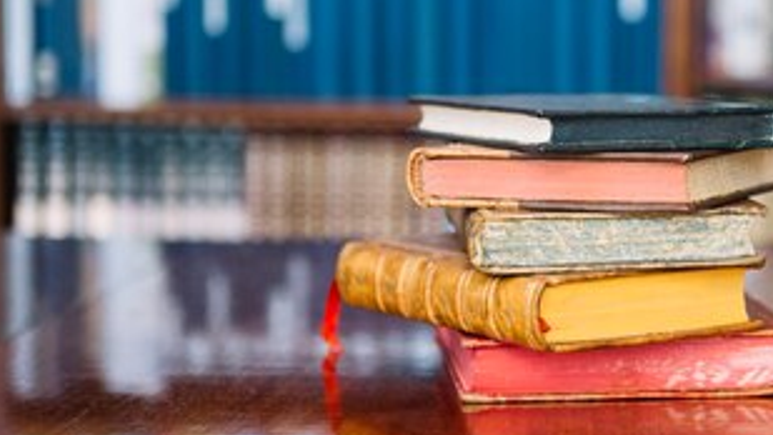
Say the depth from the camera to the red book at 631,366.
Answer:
121.3 cm
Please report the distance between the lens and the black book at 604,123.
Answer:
121.1 cm
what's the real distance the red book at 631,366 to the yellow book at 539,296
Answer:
5.5 cm
